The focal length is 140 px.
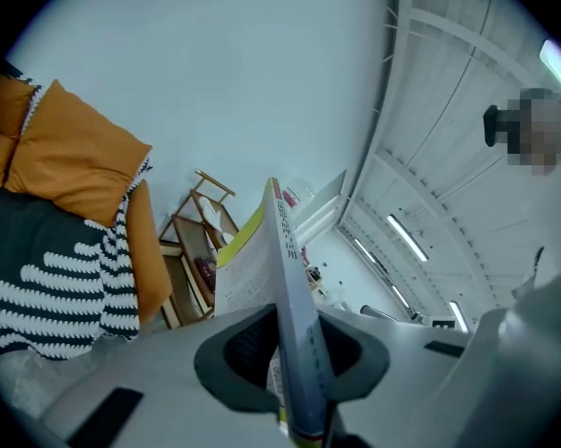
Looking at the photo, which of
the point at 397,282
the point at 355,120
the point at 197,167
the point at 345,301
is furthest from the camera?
the point at 345,301

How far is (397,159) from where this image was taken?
1.830 meters

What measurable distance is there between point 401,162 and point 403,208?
3.554 feet

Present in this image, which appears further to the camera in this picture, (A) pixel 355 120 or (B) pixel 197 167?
(A) pixel 355 120

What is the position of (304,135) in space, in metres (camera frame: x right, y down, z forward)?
(0.207, -0.801, 1.179)

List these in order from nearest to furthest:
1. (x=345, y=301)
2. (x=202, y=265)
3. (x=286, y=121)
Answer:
(x=202, y=265), (x=286, y=121), (x=345, y=301)

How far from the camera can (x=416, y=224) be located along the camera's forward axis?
2284mm

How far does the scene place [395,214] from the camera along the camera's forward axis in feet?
9.090

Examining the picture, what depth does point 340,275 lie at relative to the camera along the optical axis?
5.481m

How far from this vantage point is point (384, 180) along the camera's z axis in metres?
2.425

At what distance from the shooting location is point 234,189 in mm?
1195

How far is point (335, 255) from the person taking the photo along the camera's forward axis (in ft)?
18.905

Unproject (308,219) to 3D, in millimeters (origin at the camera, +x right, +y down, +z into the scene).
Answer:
(730, -129, 3760)

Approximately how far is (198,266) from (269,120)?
1.027m

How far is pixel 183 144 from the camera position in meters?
0.673

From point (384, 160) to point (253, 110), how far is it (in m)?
2.166

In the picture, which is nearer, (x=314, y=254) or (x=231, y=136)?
(x=231, y=136)

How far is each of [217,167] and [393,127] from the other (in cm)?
230.5

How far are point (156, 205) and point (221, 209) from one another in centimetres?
45.5

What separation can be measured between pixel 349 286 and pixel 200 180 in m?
6.223

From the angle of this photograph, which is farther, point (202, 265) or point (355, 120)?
point (355, 120)

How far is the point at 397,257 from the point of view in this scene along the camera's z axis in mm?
3782

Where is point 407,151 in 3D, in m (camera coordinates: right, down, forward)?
(1.825, -1.091, 1.559)
